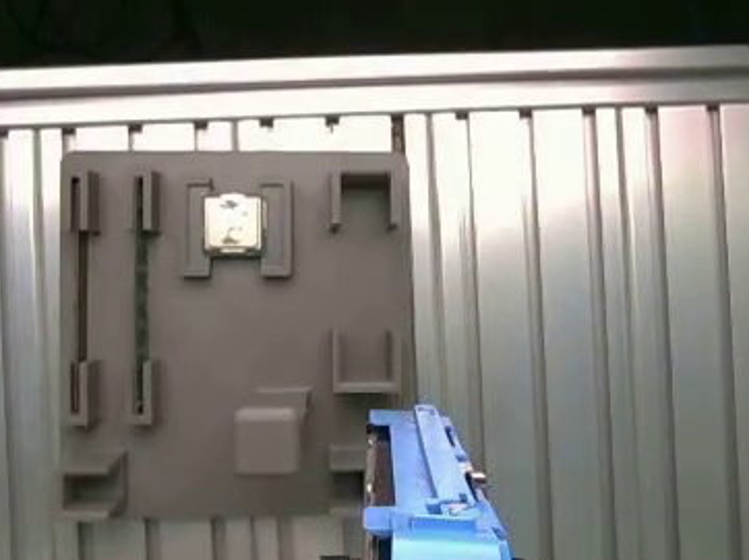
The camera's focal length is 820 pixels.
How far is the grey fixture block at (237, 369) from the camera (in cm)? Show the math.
Real span ≈ 21.5 cm
Edge pixels: (237, 153), (237, 515)
Apparent span = 515 - 153 = 362 px
Distance from the camera = focal length × real span / apparent span = 820 × 21.5 / 362 = 48.7 cm
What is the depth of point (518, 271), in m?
0.505
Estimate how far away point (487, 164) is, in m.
0.504
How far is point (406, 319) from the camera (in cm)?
49.4
